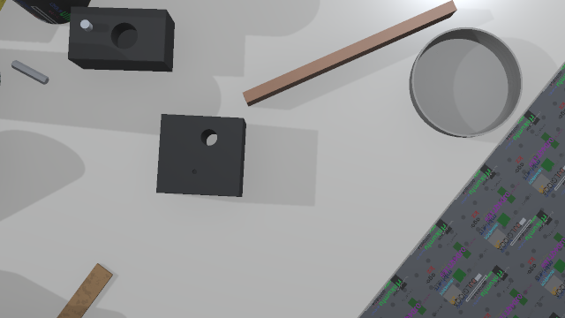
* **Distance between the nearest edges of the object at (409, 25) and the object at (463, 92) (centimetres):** 1.4
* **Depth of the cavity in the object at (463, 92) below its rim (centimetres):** 2.2
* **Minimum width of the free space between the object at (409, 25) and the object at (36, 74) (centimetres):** 18.5
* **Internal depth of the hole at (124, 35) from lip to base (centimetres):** 2.0
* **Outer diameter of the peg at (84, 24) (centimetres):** 0.8
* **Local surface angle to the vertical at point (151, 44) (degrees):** 90
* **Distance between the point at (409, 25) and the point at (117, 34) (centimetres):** 26.6
